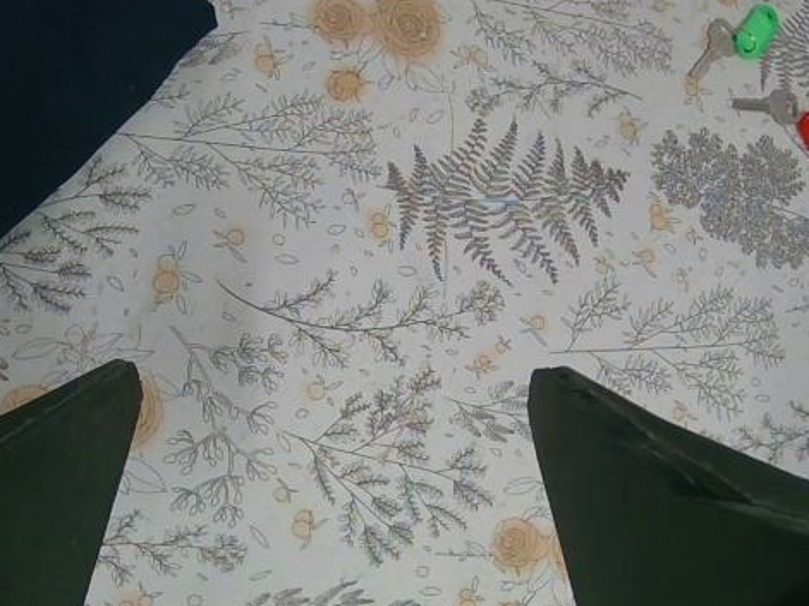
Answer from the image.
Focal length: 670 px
[request] how much left or right till im lined up with the green key
Give it in cm.
[reply] 28 right
[request] Teleop check — nudging the hand 58cm forward, would it still be short of the green key?
[reply] Nope.
